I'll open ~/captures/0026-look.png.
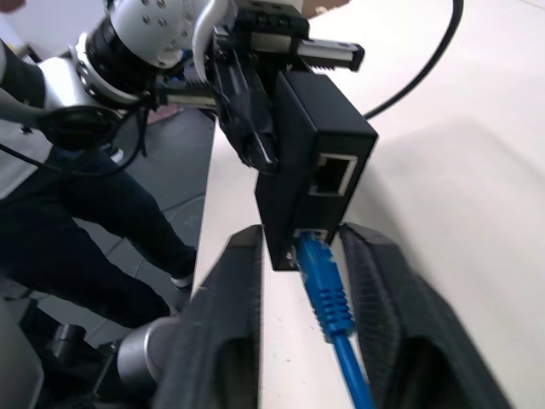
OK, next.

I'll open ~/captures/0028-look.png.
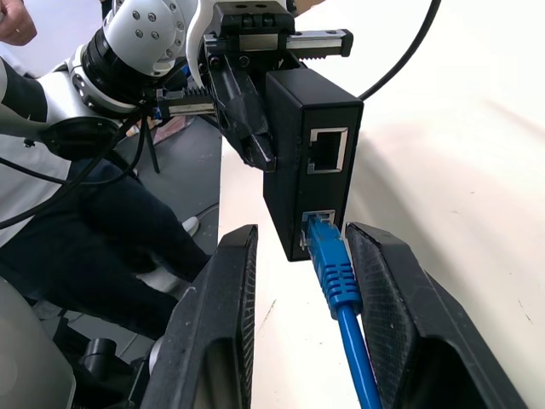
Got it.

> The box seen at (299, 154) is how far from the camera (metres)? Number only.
0.106
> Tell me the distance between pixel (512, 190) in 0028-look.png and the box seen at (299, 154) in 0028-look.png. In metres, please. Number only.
0.164
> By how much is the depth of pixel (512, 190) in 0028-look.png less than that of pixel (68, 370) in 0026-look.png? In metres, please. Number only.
0.231
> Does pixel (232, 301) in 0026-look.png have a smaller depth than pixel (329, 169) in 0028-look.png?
yes
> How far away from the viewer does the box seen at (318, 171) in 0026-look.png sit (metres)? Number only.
0.097
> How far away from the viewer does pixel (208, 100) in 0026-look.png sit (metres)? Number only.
0.177
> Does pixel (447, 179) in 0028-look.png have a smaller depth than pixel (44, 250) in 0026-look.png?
yes
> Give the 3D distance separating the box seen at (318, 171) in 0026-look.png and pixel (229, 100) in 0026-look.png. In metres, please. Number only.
0.049
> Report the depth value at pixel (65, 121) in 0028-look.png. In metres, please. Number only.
0.251
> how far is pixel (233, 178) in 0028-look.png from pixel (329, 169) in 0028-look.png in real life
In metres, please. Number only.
0.239
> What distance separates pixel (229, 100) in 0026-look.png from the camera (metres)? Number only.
0.123
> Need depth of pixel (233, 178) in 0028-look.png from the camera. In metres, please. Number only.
0.344
